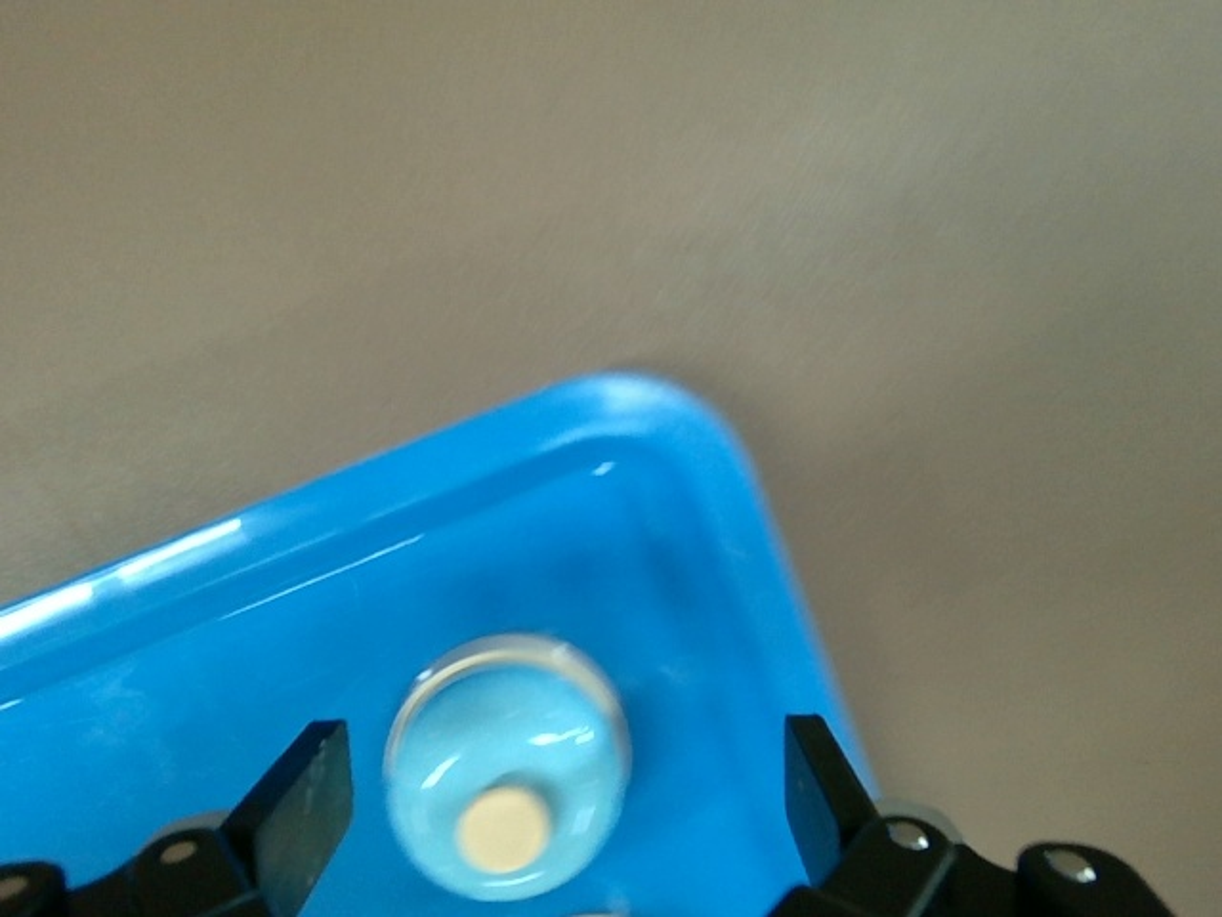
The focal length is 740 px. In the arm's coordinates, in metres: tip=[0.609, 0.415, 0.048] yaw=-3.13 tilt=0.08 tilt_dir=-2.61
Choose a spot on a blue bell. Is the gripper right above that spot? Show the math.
Blue bell: pixel (506, 770)
Going straight down, the gripper lands at: (565, 703)
Error right in the image ≈ -0.014 m
Error up in the image ≈ -0.013 m
Image right, in the arm's axes = (cos(yaw), sin(yaw)) = (cos(-3.13), sin(-3.13)) = (-1.000, -0.012)
Image up, in the arm's axes = (-sin(yaw), cos(yaw)) = (0.012, -1.000)
Move = error right * image right + error up * image up = -0.014 * (-1.000, -0.012) + (-0.013) * (0.012, -1.000) = (0.014, 0.013) m
New position = tip + move = (0.609, 0.415) + (0.014, 0.013) = (0.623, 0.428) m
Distance to move = sqrt(0.014^2 + 0.013^2) = 0.019 m
Lined up (within 0.02 m)? 0.019 < 0.02, so yes
